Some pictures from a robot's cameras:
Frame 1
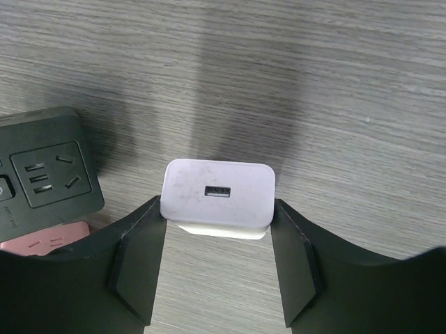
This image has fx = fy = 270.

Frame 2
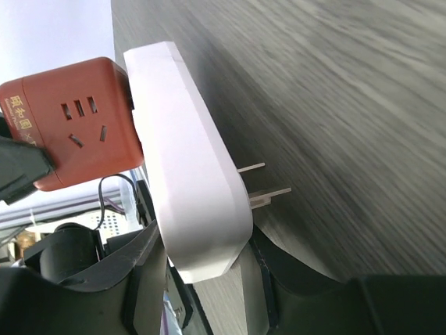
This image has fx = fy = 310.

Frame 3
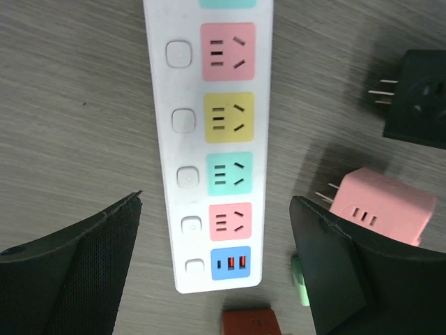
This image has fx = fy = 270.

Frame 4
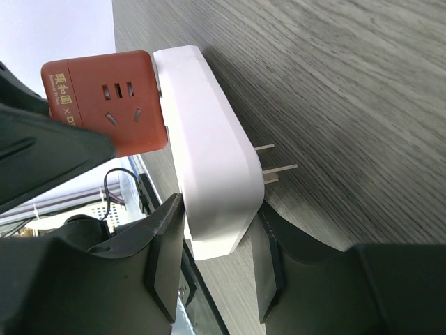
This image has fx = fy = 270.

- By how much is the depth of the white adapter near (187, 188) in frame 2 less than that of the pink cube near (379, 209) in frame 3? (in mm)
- 86 mm.
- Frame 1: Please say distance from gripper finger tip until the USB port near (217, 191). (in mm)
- About 14 mm.
